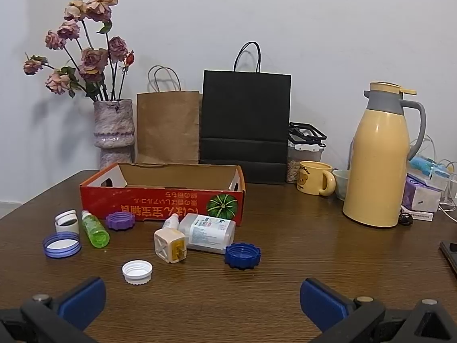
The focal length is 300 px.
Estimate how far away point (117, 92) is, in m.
0.925
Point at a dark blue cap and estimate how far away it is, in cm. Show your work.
Pixel: (242, 255)
Edge pixels: (224, 256), (260, 256)
Size in pixels = 260 - 224 = 36 px
Real size ≈ 5.3 cm
Depth = focal length · real size / size in pixels = 300 · 5.3 / 36 = 44.2 cm
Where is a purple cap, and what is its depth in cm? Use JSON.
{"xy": [120, 220], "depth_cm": 53.1}
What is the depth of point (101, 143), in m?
0.860
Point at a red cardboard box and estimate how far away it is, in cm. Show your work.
Pixel: (163, 200)
Edge pixels: (79, 188), (245, 196)
Size in pixels = √((245 - 79)² + (196 - 188)²) = 166 px
Real size ≈ 32.6 cm
Depth = focal length · real size / size in pixels = 300 · 32.6 / 166 = 58.9 cm
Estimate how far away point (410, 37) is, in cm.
74.7
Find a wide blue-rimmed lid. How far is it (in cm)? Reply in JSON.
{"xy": [62, 245], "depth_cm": 46.2}
